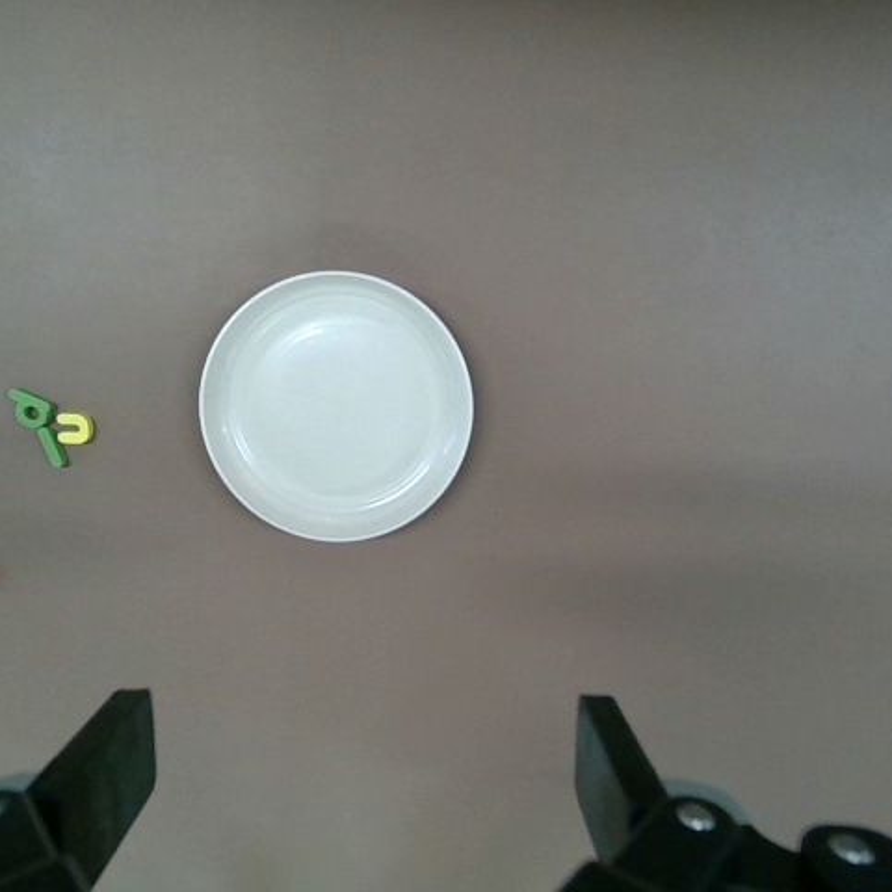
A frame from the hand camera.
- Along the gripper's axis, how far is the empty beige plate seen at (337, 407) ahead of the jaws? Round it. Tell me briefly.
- 39 cm from the fingertips.
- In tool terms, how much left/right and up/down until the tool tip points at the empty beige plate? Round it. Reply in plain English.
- Needs 5 cm left and 5 cm up to point at the empty beige plate.
